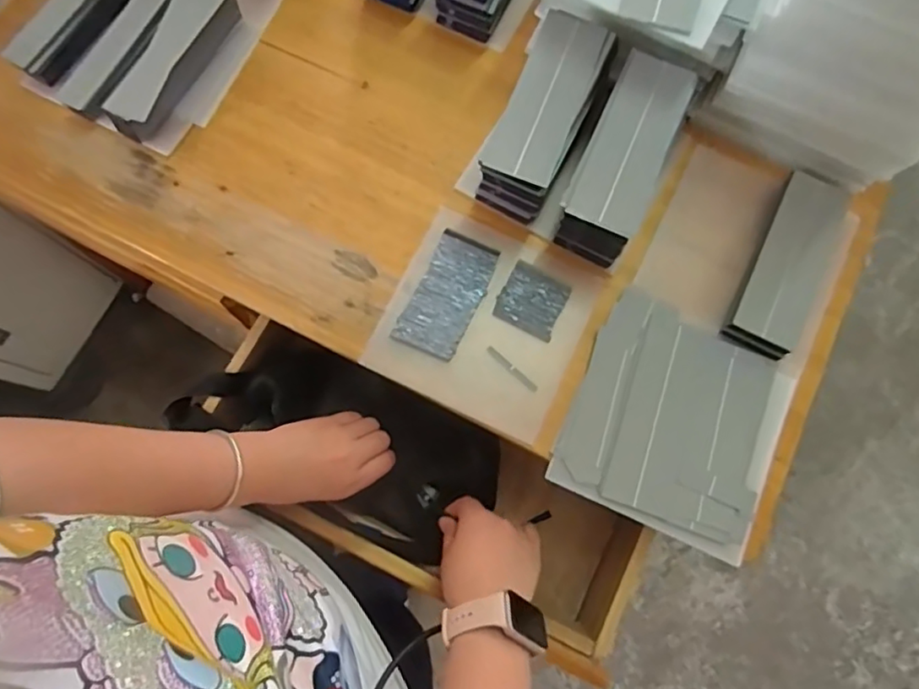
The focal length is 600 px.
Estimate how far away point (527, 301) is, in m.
0.50
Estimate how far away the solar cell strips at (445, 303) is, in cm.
50.4
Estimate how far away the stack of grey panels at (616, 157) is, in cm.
49.3
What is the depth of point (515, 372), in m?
0.49
